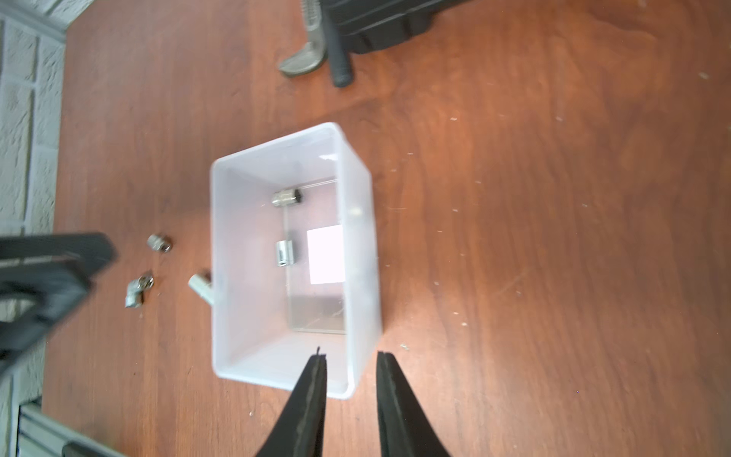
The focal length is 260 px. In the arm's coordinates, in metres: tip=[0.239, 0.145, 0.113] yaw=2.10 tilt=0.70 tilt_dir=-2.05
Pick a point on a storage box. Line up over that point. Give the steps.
Storage box: pixel (290, 310)
Going straight down, the gripper lands at: (413, 312)
Gap right in the image ≈ -0.112 m
Gap up in the image ≈ -0.007 m
Image right, in the arm's axes = (cos(yaw), sin(yaw)) = (cos(2.10), sin(2.10)) = (-0.505, 0.863)
Image up, in the arm's axes = (-sin(yaw), cos(yaw)) = (-0.863, -0.505)
Move = gap right * image right + gap up * image up = -0.112 * (-0.505, 0.863) + (-0.007) * (-0.863, -0.505) = (0.063, -0.093) m
Target = tip + move = (0.239, 0.145) + (0.063, -0.093) = (0.302, 0.052) m
Length of the move = sqrt(0.063^2 + (-0.093)^2) = 0.112 m
Lined up already (within 0.02 m)? 0.112 >= 0.02, so no
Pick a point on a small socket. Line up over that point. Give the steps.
Small socket: pixel (158, 242)
Going straight down, the gripper lands at: (413, 312)
Gap right in the image ≈ -0.318 m
Gap up in the image ≈ 0.053 m
Image right, in the arm's axes = (cos(yaw), sin(yaw)) = (cos(2.10), sin(2.10)) = (-0.505, 0.863)
Image up, in the arm's axes = (-sin(yaw), cos(yaw)) = (-0.863, -0.505)
Move = gap right * image right + gap up * image up = -0.318 * (-0.505, 0.863) + 0.053 * (-0.863, -0.505) = (0.115, -0.301) m
Target = tip + move = (0.239, 0.145) + (0.115, -0.301) = (0.354, -0.156) m
Length of the move = sqrt(0.115^2 + (-0.301)^2) = 0.322 m
Lined up already (within 0.02 m)? 0.322 >= 0.02, so no
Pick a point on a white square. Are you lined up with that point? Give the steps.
White square: pixel (323, 238)
Going straight down, the gripper lands at: (413, 312)
Gap right in the image ≈ -0.078 m
Gap up in the image ≈ 0.053 m
Image right, in the arm's axes = (cos(yaw), sin(yaw)) = (cos(2.10), sin(2.10)) = (-0.505, 0.863)
Image up, in the arm's axes = (-sin(yaw), cos(yaw)) = (-0.863, -0.505)
Move = gap right * image right + gap up * image up = -0.078 * (-0.505, 0.863) + 0.053 * (-0.863, -0.505) = (-0.006, -0.094) m
Target = tip + move = (0.239, 0.145) + (-0.006, -0.094) = (0.233, 0.051) m
Length of the move = sqrt((-0.006)^2 + (-0.094)^2) = 0.094 m
Lined up (within 0.02 m)? 0.094 >= 0.02, so no
